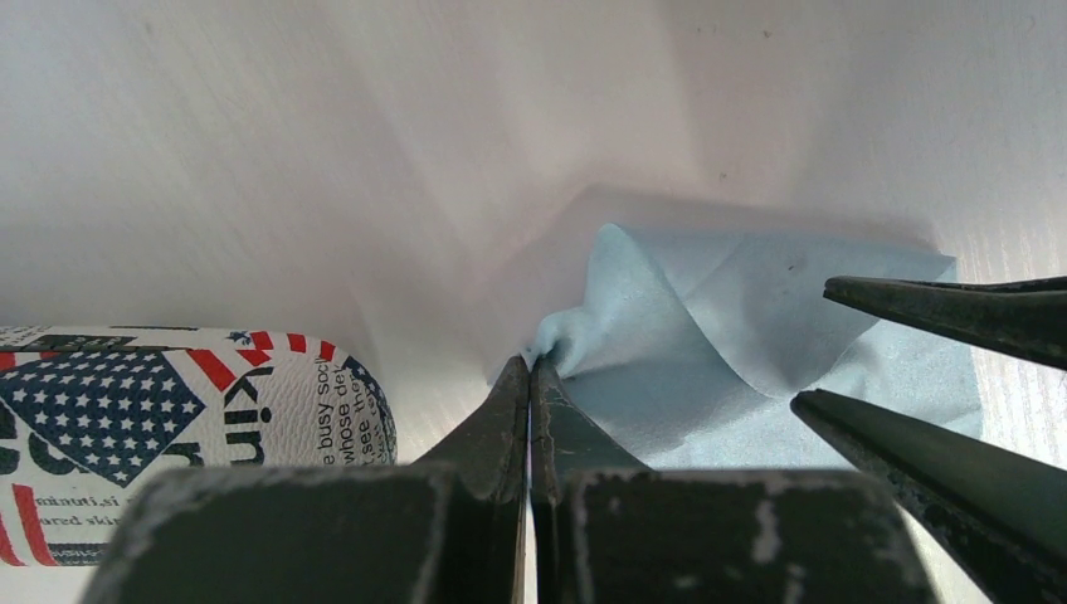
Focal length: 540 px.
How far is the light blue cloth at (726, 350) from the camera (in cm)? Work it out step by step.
Physical span ~ 12.6 cm
Endpoints: (537, 341), (971, 363)
Span in pixels = sqrt((971 - 537)**2 + (363 - 341)**2) = 435 px
Depth = focal length * physical span / span in pixels = 540 * 12.6 / 435 = 15.6 cm
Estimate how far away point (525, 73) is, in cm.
12.5
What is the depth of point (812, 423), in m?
0.122
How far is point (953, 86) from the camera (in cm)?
12.8
